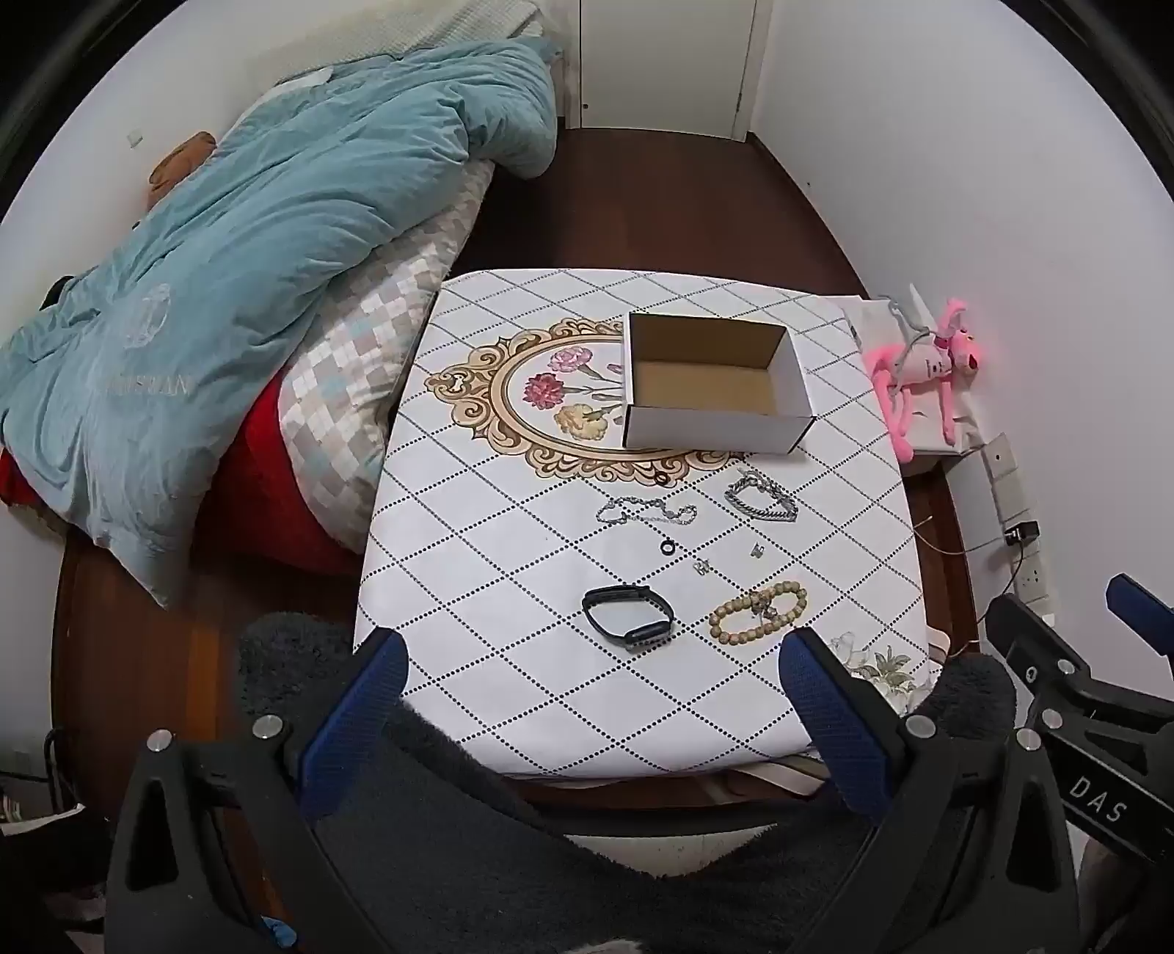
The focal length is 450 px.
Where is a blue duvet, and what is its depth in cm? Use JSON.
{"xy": [315, 160], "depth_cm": 42.3}
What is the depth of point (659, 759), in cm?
32.4
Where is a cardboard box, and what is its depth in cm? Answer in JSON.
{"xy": [703, 382], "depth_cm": 47.0}
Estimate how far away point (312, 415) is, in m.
0.415
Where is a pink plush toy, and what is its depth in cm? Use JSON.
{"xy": [894, 369], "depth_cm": 77.2}
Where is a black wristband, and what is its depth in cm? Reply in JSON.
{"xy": [609, 594], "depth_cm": 37.0}
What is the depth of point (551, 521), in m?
0.406
